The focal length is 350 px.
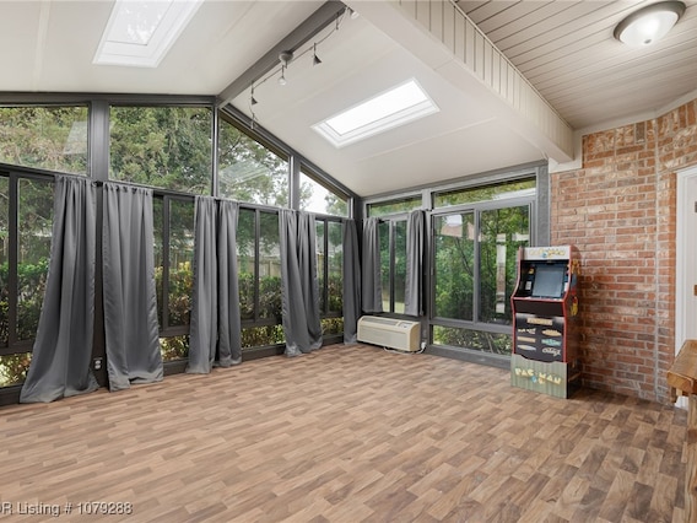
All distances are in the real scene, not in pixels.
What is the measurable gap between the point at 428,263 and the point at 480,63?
317 cm

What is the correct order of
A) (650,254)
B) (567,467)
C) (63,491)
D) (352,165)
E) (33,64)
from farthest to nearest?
1. (352,165)
2. (650,254)
3. (33,64)
4. (567,467)
5. (63,491)

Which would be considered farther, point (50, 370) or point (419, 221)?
point (419, 221)

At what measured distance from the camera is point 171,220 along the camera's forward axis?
13.5ft

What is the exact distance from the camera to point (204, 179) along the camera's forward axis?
4411mm

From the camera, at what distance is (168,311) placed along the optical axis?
4.08 metres

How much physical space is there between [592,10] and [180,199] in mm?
4076

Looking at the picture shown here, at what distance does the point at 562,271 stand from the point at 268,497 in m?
3.38

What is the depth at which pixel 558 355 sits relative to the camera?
11.6 ft

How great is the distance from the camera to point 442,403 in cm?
331

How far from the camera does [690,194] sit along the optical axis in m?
3.24

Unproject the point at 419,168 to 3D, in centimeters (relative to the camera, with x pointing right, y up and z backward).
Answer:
(97, 129, -493)

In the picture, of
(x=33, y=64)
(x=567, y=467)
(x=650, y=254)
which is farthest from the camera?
(x=650, y=254)

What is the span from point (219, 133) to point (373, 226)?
2729mm

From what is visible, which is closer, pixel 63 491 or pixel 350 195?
pixel 63 491

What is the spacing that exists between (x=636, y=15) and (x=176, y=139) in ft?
14.1

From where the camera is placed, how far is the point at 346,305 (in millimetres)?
5863

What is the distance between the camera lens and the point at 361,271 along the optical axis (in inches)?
241

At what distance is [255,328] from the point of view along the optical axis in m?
4.95

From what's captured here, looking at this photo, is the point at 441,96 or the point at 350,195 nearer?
the point at 441,96

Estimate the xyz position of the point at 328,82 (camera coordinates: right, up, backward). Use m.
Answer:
(-0.22, 1.89, -3.72)

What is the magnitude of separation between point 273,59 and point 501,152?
2730mm

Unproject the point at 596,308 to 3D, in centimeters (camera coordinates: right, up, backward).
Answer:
(257, -49, -377)
